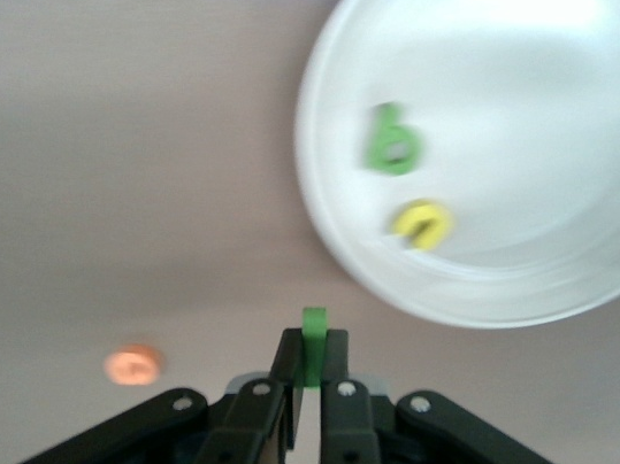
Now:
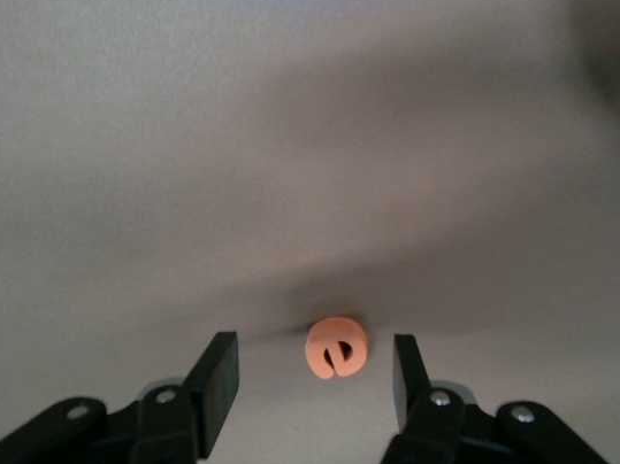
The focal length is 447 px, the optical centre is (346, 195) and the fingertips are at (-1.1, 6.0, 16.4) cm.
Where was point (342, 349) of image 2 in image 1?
[132, 369]
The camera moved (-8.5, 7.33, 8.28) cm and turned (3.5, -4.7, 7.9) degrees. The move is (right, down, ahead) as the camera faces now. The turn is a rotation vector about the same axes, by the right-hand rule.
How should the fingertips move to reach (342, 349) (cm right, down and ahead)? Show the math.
Same point in image 1: (132, 369)
Lens distortion: small
Corrected for the turn = (132, 369) rotated by (-3.5, 4.7, -7.9) degrees = (197, 420)
Shift in x = 197 - 342 = -145 px
Pixels from centre = 197 - 346 = -149 px
Depth = (focal length · move right - pixels from centre · move ahead) / shift = (447 · (-8.5) - (-149) · 8.28) / (-145) = (-3799.5 - (-1233.72)) / (-145) = -2565.78 / (-145) = 17.7 cm
Right of the camera = (x - centre x) · depth / focal length = (342 - 346) · 17.7 / 447 = -0.2 cm
Down from the camera = (y - centre y) · depth / focal length = (349 - 195) · 17.7 / 447 = 6.1 cm
From the fingertips = (right, down, depth) - fingertips = (-0.2, 6.1, 17.7) - (-1.1, 6.0, 16.4) = (0.9, 0.1, 1.3) cm
Between the fingers? maybe
